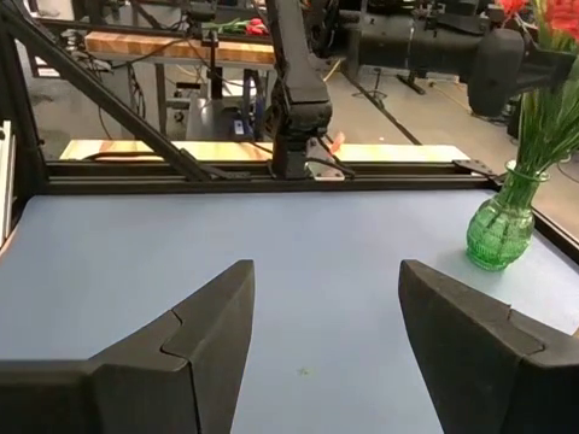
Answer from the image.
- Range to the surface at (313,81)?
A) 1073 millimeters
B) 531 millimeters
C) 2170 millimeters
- B) 531 millimeters
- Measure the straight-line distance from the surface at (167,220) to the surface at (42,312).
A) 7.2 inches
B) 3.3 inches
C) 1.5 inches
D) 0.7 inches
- A) 7.2 inches
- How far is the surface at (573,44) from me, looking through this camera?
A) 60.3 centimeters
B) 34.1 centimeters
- B) 34.1 centimeters
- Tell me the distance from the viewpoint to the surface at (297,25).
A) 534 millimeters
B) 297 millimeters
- A) 534 millimeters
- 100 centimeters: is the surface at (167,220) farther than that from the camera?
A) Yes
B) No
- B) No
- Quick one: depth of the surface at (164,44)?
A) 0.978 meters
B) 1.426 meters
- B) 1.426 meters
